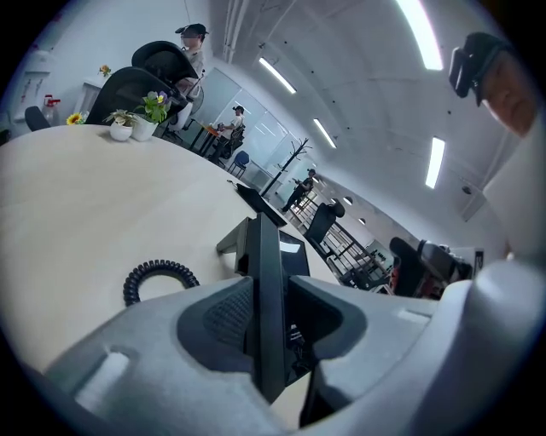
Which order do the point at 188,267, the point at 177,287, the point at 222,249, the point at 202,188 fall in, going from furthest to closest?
the point at 202,188
the point at 222,249
the point at 188,267
the point at 177,287

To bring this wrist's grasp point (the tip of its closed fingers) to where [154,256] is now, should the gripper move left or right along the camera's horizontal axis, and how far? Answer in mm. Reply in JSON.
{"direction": "left", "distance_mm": 149}

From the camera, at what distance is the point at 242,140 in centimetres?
386.4

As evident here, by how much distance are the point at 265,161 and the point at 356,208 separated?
438.0 cm

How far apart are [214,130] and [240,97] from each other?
1.545 m

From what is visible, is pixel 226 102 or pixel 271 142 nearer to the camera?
pixel 226 102

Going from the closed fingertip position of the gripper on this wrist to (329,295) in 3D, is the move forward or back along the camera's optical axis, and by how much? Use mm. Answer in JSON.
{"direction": "back", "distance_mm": 44}

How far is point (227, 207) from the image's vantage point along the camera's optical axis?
35.3cm

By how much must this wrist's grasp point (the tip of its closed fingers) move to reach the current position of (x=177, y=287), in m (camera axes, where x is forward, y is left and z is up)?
(0.003, 0.113, -0.027)

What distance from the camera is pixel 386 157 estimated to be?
3.244 metres

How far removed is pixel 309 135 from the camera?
4555 millimetres

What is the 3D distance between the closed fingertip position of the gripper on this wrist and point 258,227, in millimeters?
50

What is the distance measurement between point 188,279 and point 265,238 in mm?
102

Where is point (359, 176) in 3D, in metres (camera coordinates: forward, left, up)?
(4.051, -3.145, 1.395)

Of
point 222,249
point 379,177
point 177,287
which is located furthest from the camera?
point 379,177

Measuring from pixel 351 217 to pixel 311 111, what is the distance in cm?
460.5

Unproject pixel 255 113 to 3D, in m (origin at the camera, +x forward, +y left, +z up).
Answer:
(3.532, 0.549, 3.300)

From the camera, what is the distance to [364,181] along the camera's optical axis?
12.682ft

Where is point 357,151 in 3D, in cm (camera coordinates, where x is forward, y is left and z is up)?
(417.1, -330.9, 249.1)

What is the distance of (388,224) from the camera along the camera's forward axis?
385.9 cm

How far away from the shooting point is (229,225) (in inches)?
11.43

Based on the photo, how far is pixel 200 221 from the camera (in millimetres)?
230

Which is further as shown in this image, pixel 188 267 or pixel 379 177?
pixel 379 177

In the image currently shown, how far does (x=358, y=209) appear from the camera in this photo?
200.00 inches

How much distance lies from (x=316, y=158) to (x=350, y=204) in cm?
263.1

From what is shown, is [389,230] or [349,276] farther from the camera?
[389,230]

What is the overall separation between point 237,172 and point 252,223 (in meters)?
4.104
